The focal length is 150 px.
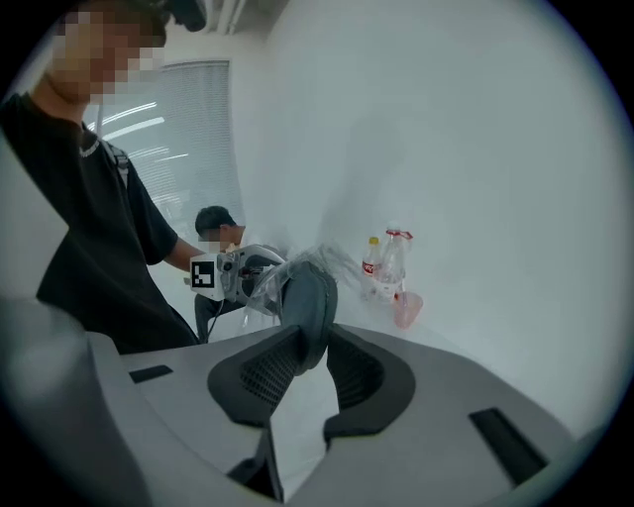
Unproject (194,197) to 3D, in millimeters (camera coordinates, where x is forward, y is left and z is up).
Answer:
(924, 927, 412)

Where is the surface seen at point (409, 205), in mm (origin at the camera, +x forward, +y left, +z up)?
(343, -242, 119)

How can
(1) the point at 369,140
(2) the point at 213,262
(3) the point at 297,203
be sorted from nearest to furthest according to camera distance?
1. (2) the point at 213,262
2. (1) the point at 369,140
3. (3) the point at 297,203

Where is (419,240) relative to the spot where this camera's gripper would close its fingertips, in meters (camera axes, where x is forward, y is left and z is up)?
(0.240, -0.277, 0.083)

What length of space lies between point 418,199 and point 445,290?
24.6 cm

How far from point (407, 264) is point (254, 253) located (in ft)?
1.33

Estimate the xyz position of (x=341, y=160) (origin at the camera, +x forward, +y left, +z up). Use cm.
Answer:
(47.7, -8.8, 31.9)

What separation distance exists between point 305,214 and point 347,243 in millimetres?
270

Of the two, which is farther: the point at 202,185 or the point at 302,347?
the point at 202,185

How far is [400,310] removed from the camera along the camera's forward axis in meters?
0.42

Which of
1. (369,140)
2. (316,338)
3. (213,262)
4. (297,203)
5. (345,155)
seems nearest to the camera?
(316,338)

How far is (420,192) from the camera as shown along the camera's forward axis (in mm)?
309

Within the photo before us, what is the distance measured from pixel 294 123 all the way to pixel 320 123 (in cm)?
19.6

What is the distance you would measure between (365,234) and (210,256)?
0.45 metres

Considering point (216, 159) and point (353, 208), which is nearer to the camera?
point (353, 208)

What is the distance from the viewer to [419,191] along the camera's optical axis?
31.0 cm

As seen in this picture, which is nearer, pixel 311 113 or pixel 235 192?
pixel 311 113

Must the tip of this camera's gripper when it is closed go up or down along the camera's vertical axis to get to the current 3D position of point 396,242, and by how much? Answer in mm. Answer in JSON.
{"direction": "up", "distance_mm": 79}

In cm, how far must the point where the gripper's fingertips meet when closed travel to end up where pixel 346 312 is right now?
45.3

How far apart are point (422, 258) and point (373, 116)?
422mm

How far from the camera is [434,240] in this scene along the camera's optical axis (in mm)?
314

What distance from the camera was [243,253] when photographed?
10.64 inches

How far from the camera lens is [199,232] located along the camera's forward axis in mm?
704

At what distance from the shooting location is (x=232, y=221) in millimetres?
810

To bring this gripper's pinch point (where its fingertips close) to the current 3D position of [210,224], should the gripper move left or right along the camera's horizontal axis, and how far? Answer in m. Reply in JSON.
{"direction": "left", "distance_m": 0.566}

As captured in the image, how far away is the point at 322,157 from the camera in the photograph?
54.2 centimetres

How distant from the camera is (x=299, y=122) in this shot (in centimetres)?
56.6
